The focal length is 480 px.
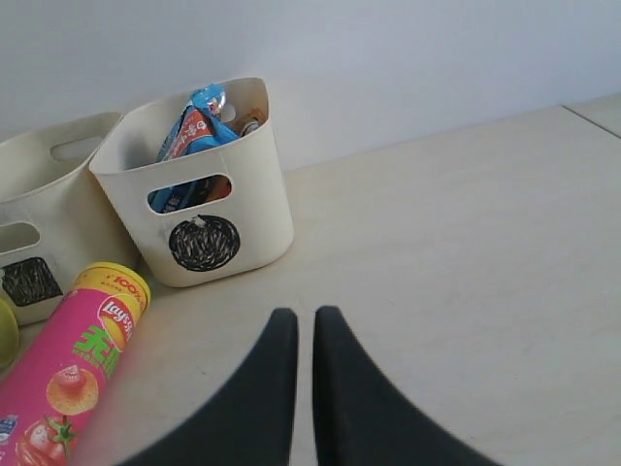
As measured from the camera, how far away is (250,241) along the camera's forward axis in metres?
0.469

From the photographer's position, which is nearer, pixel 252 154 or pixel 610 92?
pixel 252 154

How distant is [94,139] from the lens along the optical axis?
0.652 meters

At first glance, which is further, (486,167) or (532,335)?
(486,167)

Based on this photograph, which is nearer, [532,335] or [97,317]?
[532,335]

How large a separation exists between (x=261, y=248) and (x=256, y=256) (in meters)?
0.011

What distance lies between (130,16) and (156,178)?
10.70 inches

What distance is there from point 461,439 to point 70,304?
31.0cm

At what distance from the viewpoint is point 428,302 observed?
39.5cm

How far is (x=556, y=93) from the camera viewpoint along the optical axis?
0.660 meters

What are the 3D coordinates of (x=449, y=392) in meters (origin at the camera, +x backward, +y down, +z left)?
(-0.318, 0.118, -0.093)

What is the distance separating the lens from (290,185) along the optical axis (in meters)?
0.649

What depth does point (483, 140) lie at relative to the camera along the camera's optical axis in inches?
24.83

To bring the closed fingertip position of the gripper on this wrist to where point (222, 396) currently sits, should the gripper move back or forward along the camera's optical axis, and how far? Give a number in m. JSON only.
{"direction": "back", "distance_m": 0.043}

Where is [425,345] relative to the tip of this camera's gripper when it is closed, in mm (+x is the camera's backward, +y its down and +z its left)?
(-236, 66, -87)

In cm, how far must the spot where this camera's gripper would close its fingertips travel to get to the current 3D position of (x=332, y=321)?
1.6

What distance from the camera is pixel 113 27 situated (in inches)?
22.96

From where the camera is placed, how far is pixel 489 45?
0.619 meters

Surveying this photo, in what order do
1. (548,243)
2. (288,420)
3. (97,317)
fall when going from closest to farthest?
1. (288,420)
2. (97,317)
3. (548,243)

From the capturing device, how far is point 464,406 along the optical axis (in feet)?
1.007

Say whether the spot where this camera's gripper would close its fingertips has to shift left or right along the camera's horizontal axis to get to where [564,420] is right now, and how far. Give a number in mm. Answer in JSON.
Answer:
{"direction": "right", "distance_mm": 151}

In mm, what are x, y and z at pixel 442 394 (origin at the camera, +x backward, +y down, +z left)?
(-317, 120, -88)

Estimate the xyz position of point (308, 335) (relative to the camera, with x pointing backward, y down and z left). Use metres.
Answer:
(-0.111, 0.028, 0.000)

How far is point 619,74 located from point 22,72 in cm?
77.9

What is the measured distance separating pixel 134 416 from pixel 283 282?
6.73 inches

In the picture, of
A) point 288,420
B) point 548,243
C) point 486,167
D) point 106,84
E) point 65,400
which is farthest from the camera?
point 106,84
